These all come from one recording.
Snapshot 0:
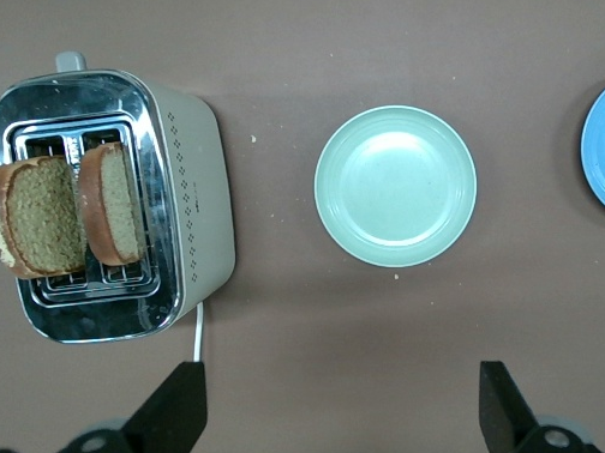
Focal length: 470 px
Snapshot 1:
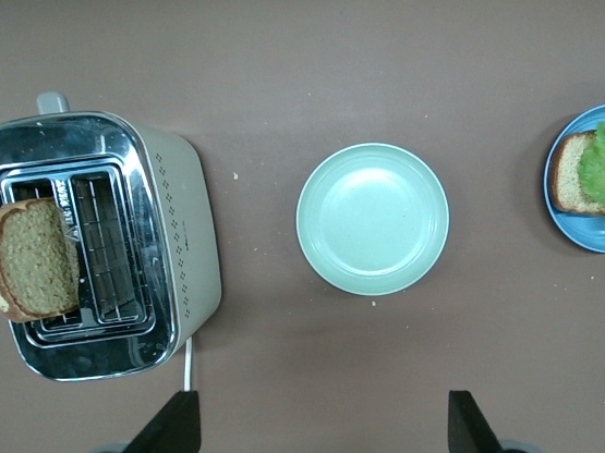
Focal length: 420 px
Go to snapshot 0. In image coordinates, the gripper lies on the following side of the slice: right.
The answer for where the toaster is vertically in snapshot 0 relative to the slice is up.
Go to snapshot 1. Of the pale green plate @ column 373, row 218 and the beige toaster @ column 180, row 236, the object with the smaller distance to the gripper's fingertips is the beige toaster.
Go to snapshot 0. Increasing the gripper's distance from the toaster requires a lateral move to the right.
